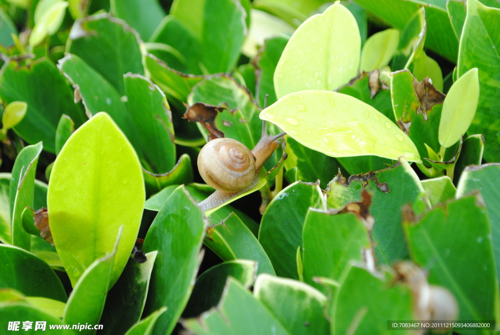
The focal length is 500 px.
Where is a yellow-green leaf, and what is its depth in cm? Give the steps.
Pixel: (95, 196)
Edge pixels: (74, 285), (102, 112)
Apparent span = √((102 − 74)² + (285 − 112)²) = 175 px
Actual span ≈ 4.5 cm
Depth = focal length × actual span ÷ apparent span = 500 × 4.5 ÷ 175 = 12.9 cm
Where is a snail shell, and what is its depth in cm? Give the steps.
Pixel: (226, 165)
Edge pixels: (199, 152), (254, 177)
Apparent span = √((254 − 199)² + (177 − 152)²) = 60 px
Actual span ≈ 1.8 cm
Depth = focal length × actual span ÷ apparent span = 500 × 1.8 ÷ 60 = 15.0 cm
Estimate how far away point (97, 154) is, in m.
0.124
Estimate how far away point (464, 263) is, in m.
0.106
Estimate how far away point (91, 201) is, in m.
0.127
